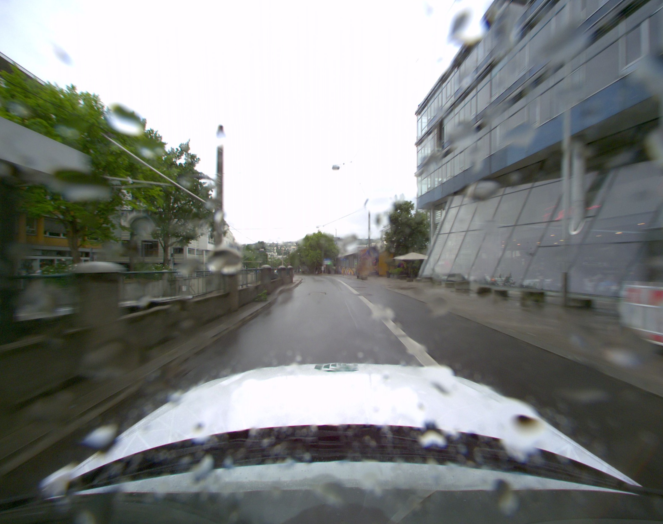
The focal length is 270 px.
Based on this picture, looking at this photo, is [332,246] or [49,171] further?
[332,246]

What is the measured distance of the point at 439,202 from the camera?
26984 millimetres

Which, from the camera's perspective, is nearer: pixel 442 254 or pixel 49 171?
pixel 49 171

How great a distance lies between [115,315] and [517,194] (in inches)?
795

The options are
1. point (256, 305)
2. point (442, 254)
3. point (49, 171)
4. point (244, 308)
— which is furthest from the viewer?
point (442, 254)

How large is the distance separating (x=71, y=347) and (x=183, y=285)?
8.35 feet

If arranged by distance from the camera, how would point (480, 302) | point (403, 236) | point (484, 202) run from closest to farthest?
point (480, 302) → point (484, 202) → point (403, 236)

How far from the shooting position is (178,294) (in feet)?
17.7

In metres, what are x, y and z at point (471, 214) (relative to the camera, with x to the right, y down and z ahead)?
(10.68, -3.60, 20.19)

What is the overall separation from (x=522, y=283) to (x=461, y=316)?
387 inches

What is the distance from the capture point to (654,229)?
168 inches

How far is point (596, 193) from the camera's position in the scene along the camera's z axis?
12543 millimetres

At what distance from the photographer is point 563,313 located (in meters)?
7.61

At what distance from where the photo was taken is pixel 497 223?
17.6 m

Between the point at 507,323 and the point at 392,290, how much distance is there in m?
8.61

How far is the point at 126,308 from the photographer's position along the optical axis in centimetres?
382

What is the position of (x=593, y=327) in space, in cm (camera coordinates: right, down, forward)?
(575, 142, 578)

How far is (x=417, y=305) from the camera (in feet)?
30.6

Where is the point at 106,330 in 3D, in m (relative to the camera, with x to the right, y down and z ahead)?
(-2.93, 0.88, 3.48)

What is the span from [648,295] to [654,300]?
10 centimetres

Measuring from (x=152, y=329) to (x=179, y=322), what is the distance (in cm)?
81

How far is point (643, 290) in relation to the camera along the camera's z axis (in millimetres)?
4390

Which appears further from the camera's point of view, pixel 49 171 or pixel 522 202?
pixel 522 202
